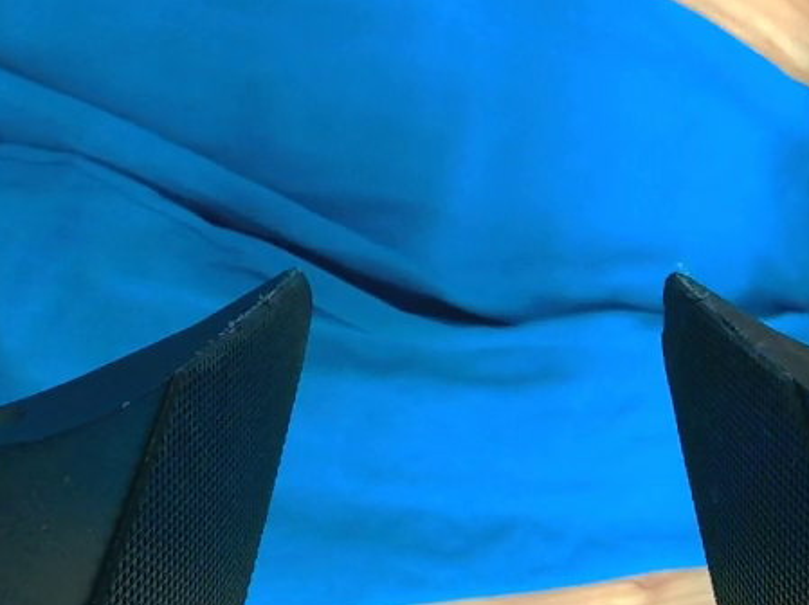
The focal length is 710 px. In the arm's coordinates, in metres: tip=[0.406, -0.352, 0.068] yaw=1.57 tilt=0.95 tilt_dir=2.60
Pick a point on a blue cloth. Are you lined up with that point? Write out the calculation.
Blue cloth: at (229, 44)
Going straight down, the gripper lands at: (381, 266)
Error right in the picture ≈ -0.037 m
Error up in the picture ≈ 0.056 m
Picture right, in the arm's axes = (cos(yaw), sin(yaw)) = (cos(1.57), sin(1.57)) = (0.001, 1.000)
Picture up, in the arm's axes = (-sin(yaw), cos(yaw)) = (-1.000, 0.001)
Move = error right · picture right + error up · picture up = -0.037 · (0.001, 1.000) + 0.056 · (-1.000, 0.001) = (-0.056, -0.037) m
Goal = tip + move = (0.406, -0.352) + (-0.056, -0.037) = (0.350, -0.389) m
Length of the move = √((-0.056)² + (-0.037)²) = 0.067 m
Lined up (within 0.02 m)? 0.067 ≥ 0.02, so no
